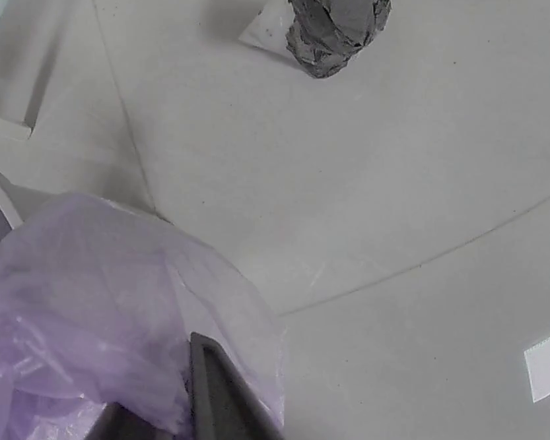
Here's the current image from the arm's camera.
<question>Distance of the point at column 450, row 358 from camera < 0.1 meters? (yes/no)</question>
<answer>no</answer>
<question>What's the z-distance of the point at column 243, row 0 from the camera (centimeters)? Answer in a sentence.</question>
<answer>The distance between the lens and the point at column 243, row 0 is 35.7 centimeters.</answer>
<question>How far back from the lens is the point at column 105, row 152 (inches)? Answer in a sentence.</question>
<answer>Relative to the camera, the point at column 105, row 152 sits at a depth of 15.1 inches.</answer>
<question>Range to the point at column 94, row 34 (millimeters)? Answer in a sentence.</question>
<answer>In camera coordinates, the point at column 94, row 34 has a depth of 393 millimeters.</answer>
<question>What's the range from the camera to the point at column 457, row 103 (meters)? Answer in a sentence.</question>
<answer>The point at column 457, row 103 appears at a camera distance of 0.320 meters.</answer>
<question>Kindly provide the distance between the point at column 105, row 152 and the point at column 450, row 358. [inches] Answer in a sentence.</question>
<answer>A straight line from the point at column 105, row 152 to the point at column 450, row 358 would be 17.4 inches long.</answer>
